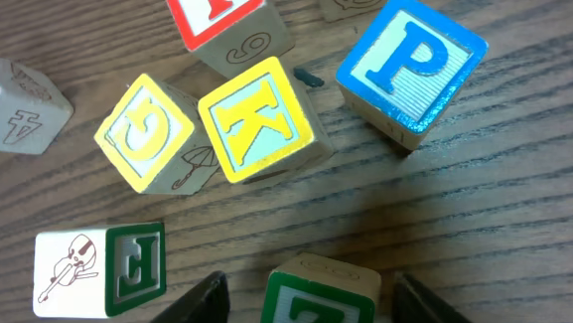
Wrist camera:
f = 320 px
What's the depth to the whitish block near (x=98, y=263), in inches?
4 inches
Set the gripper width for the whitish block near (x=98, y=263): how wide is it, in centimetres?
3 centimetres
